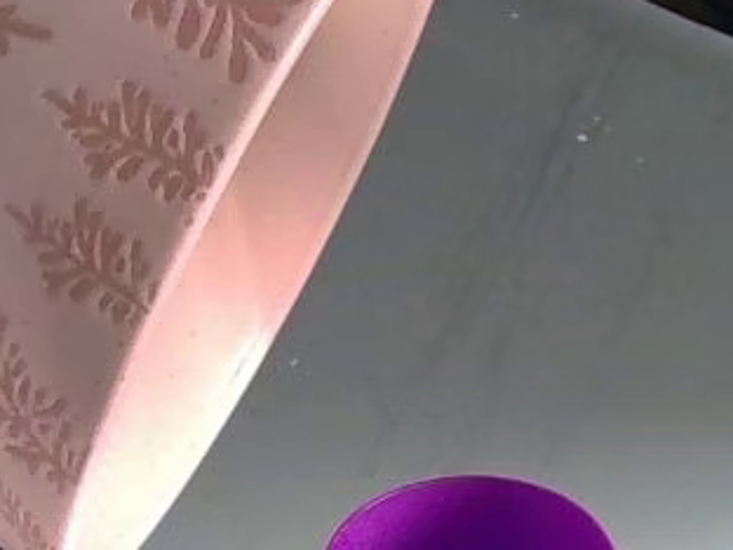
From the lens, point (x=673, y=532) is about 77 centimeters away.
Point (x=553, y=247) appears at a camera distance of 83 centimeters.
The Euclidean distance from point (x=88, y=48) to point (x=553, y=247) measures 76 centimeters.
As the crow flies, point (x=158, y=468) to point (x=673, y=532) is 68 centimeters.
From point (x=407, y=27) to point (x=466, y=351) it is 62 centimeters.
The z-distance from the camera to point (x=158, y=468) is 19 centimeters.
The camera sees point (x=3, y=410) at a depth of 11 centimeters.
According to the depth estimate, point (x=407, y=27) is 19 centimeters from the camera.
